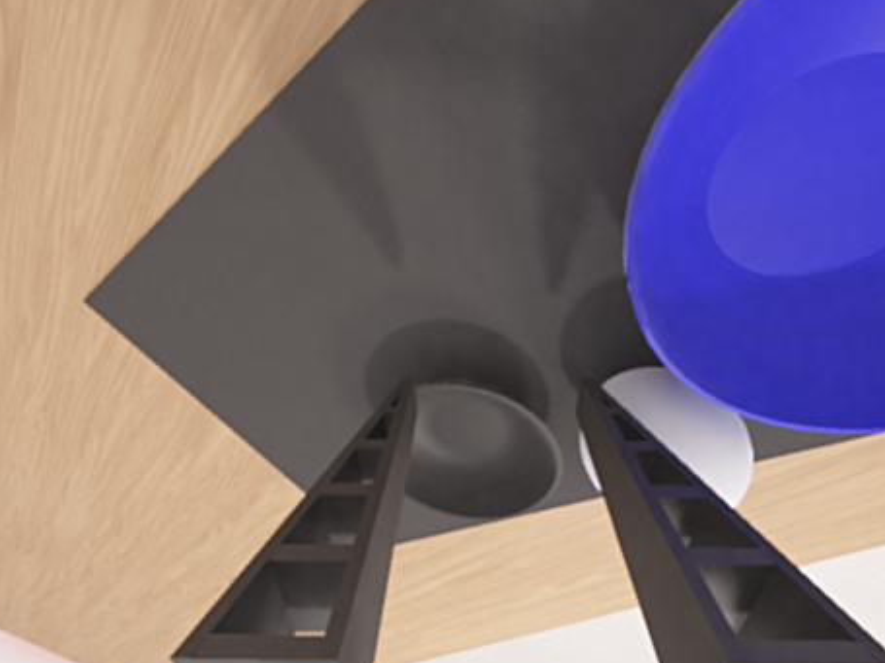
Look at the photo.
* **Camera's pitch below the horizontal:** 55°
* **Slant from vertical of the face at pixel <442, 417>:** 90°
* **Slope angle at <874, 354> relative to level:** 52°
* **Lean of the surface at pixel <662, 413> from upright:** 23°
